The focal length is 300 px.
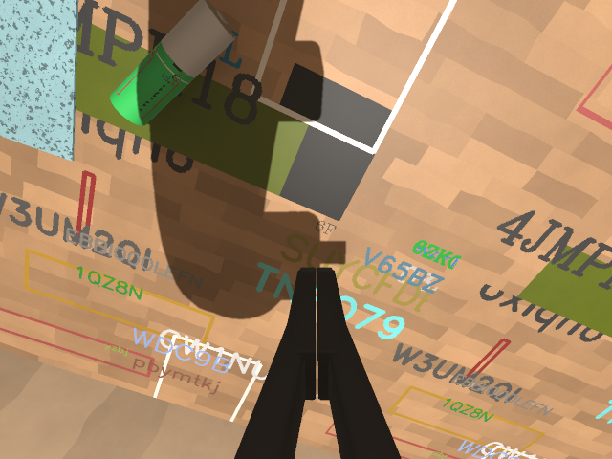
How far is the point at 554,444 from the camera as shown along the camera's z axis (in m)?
0.28

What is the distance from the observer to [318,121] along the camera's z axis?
0.563 ft

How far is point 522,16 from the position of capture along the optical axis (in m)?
0.15

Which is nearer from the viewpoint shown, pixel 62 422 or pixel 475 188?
pixel 475 188

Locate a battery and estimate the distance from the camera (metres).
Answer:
(173, 63), 0.144 metres

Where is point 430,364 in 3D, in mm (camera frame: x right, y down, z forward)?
(105, 113, 248)

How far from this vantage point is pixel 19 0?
0.498 ft

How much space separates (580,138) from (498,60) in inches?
2.68

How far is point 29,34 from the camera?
0.16 metres

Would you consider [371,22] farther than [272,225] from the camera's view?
No

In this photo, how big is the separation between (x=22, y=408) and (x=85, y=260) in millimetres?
359

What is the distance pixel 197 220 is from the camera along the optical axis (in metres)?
0.20

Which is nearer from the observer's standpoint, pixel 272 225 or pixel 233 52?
pixel 233 52

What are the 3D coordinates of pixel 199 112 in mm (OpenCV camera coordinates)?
(-62, -68, 172)

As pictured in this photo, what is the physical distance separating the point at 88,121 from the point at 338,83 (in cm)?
14.9

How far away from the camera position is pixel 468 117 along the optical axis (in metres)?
0.17

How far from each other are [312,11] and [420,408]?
1.042ft

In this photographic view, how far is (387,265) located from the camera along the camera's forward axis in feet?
0.69
